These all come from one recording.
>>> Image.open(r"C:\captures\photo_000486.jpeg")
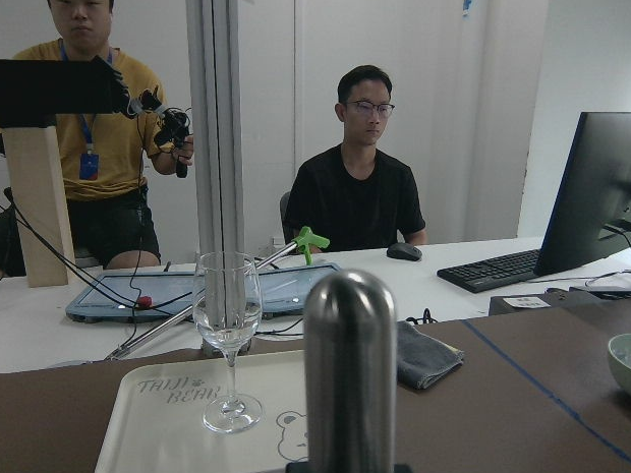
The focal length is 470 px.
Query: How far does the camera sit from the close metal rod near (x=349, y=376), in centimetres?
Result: 11.1 cm.
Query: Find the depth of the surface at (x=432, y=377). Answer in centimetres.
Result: 63.4 cm.
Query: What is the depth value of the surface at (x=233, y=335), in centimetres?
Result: 50.8 cm.
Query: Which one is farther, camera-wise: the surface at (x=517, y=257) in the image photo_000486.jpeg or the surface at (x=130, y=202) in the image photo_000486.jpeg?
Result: The surface at (x=130, y=202) in the image photo_000486.jpeg.
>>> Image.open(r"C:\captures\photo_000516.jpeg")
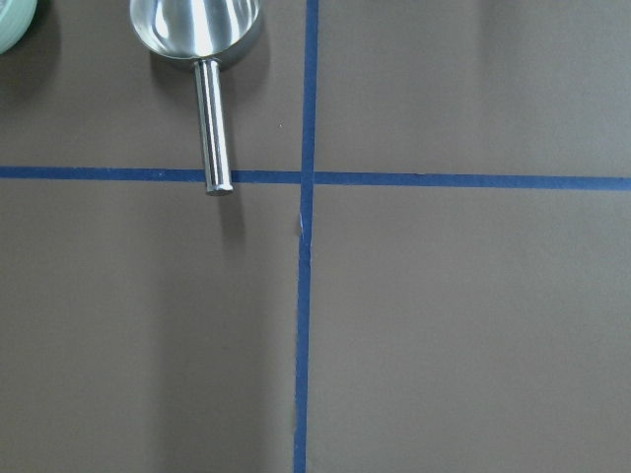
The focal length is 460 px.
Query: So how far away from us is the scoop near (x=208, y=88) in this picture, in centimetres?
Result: 32.0 cm.
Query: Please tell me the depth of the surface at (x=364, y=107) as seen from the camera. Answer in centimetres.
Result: 36.5 cm.
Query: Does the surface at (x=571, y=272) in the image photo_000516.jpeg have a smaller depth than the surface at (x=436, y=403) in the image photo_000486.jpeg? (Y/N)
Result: Y.
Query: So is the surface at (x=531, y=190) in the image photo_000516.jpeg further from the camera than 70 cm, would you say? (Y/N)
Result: N.
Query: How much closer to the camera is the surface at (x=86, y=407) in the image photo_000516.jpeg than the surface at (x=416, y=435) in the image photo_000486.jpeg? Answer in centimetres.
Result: 16.7 cm.
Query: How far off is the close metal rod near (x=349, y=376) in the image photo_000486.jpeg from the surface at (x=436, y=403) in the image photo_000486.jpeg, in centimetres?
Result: 53.5 cm.
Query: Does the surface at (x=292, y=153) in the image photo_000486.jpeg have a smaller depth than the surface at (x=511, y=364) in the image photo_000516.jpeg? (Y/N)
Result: N.
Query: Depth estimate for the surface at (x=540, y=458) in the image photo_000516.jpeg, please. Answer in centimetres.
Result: 36.0 cm.
